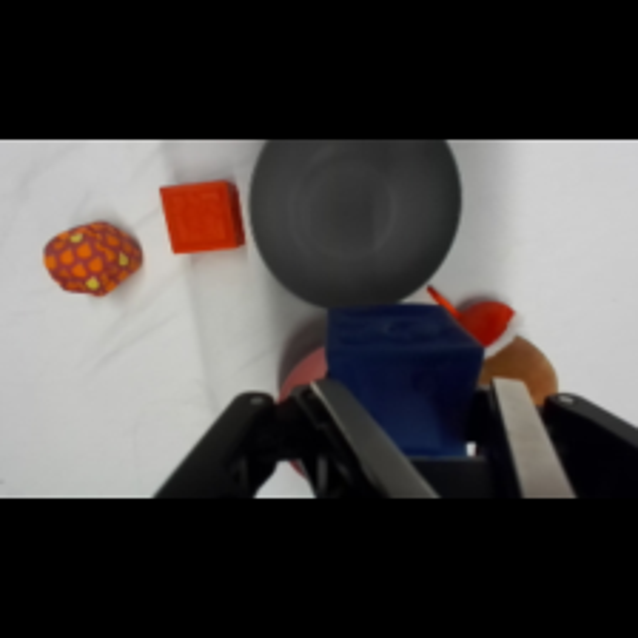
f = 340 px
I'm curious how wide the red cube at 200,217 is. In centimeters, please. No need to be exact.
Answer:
~6 centimeters
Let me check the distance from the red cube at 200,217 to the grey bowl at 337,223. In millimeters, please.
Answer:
~126 millimeters
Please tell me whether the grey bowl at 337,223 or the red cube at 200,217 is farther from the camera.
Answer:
the grey bowl
